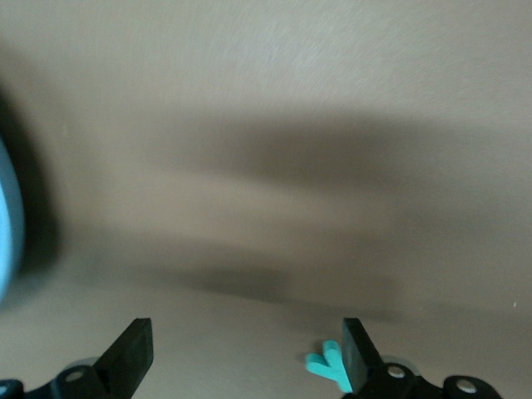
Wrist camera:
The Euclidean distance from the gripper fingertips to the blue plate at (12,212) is 12.9 centimeters.
